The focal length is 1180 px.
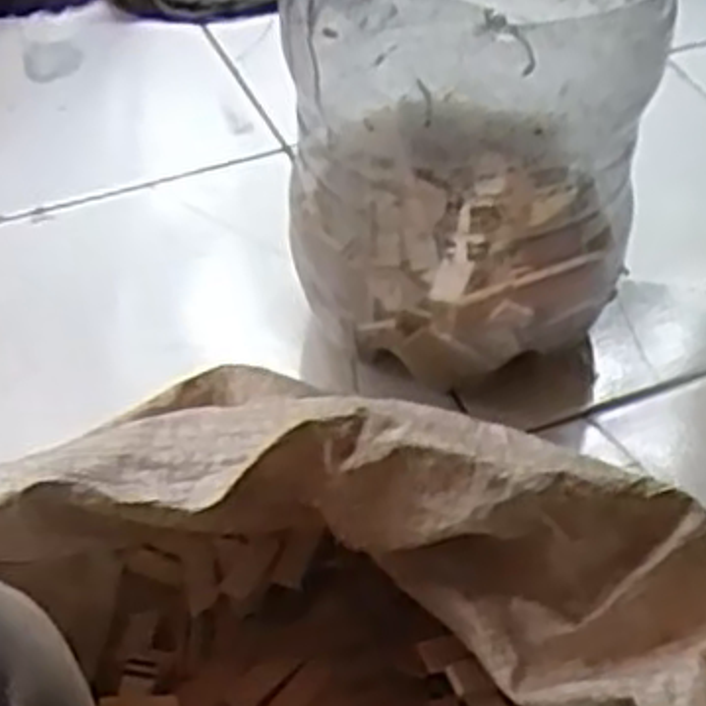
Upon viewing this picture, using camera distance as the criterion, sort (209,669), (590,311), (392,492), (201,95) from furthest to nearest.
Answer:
(201,95), (590,311), (209,669), (392,492)

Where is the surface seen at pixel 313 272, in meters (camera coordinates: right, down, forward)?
(-0.027, -0.056, 0.839)

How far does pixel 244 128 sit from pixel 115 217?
16.1 centimetres

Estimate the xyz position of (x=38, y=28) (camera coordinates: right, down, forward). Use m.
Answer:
(-0.314, -0.322, 1.222)

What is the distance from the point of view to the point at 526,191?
746mm

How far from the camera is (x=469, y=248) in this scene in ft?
2.479

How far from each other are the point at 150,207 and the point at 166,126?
10.3 centimetres

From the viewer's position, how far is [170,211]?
1036 millimetres

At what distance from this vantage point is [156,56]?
3.968ft

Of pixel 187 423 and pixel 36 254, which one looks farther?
pixel 36 254

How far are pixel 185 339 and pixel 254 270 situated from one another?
9.1cm

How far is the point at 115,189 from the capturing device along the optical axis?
1.046 meters

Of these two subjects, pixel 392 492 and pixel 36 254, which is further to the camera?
pixel 36 254

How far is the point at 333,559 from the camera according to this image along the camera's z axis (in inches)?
28.65

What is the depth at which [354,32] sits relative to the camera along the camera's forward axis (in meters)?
0.700

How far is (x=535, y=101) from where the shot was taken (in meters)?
0.682

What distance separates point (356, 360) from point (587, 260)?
0.177m

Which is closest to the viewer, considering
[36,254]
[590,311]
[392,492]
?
[392,492]

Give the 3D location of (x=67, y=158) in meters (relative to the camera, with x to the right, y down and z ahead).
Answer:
(-0.252, -0.171, 1.073)

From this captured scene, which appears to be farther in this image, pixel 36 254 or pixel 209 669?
pixel 36 254

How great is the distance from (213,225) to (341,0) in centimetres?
35.8

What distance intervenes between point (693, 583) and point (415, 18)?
34.4 centimetres

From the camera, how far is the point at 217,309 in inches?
35.97
